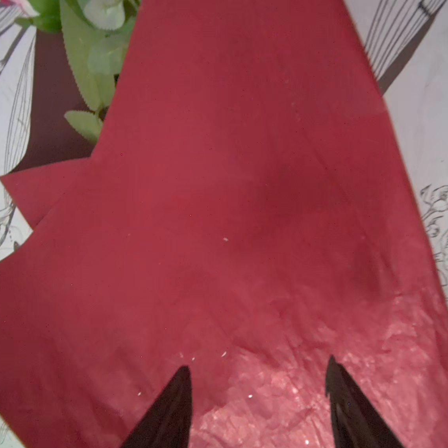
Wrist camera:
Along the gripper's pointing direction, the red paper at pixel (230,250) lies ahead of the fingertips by 0.060 m.
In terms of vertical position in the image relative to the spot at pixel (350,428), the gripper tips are further up.
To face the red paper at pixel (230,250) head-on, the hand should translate 0.013 m to the left and 0.015 m up.
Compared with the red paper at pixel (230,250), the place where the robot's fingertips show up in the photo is lower.
